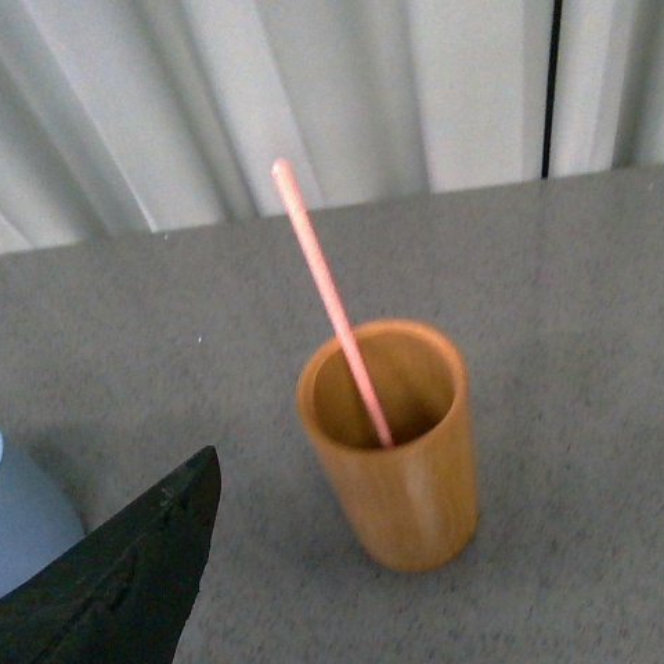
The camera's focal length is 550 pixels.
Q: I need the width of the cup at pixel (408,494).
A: 7.5 centimeters
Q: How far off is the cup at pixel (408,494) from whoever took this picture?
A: 25.7 centimeters
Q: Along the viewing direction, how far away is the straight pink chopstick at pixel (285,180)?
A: 25.3 centimeters
